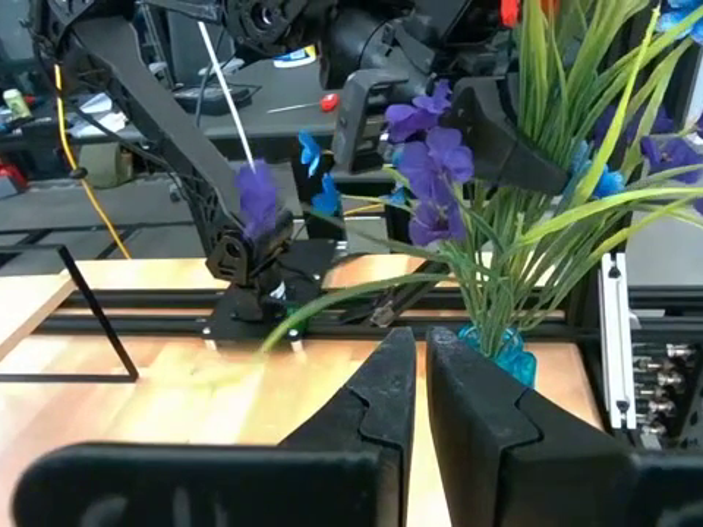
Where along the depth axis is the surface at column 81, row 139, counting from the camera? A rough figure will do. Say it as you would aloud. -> One thousand six hundred eighty-three millimetres
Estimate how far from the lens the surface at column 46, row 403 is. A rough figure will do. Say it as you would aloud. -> Five hundred twenty-three millimetres
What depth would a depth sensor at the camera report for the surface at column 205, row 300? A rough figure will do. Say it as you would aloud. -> Six hundred seventeen millimetres
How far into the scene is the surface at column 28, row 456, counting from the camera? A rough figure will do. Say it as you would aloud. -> Four hundred sixty-five millimetres
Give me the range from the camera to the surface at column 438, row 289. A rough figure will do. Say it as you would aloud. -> Five hundred sixty-five millimetres
